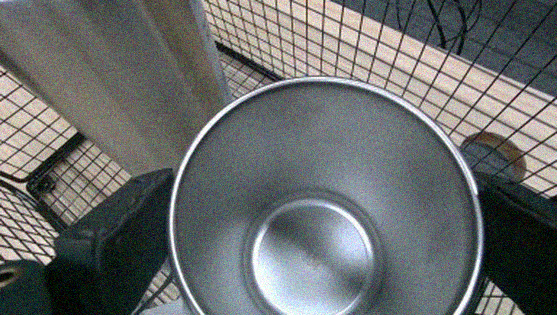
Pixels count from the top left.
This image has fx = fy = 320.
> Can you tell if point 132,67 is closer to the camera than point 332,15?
Yep.
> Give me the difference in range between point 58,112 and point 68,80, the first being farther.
0.027 metres.
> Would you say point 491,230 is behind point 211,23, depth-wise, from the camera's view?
Nope.
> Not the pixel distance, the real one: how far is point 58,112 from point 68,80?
0.036 metres.
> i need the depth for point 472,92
0.268 metres.
